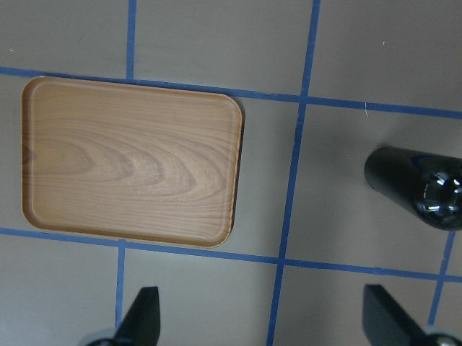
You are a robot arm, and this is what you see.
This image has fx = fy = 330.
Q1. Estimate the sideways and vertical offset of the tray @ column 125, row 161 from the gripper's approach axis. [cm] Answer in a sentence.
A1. Move the gripper 16.8 cm to the left and 4.1 cm up.

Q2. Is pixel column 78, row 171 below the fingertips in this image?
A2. No.

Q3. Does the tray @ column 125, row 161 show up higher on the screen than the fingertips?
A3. Yes.

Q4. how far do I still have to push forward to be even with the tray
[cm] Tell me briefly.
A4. Approximately 33.0 cm.

